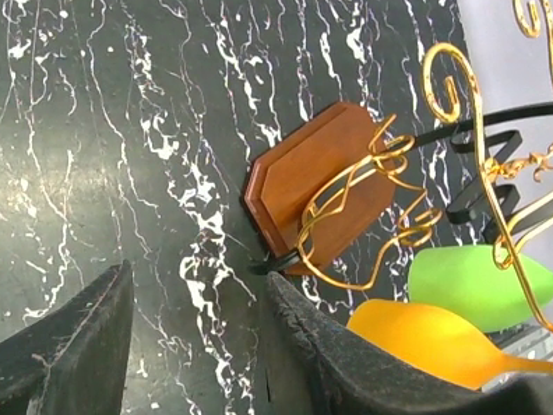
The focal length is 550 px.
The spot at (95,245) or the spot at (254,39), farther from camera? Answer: Between the spot at (95,245) and the spot at (254,39), the one lying at greater depth is the spot at (254,39).
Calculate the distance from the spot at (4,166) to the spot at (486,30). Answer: Measured point to point, the spot at (4,166) and the spot at (486,30) are 0.712 meters apart.
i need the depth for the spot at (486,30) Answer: In camera coordinates, the spot at (486,30) has a depth of 0.841 meters.
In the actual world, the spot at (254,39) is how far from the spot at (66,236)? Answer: The Euclidean distance from the spot at (254,39) to the spot at (66,236) measures 0.291 meters.
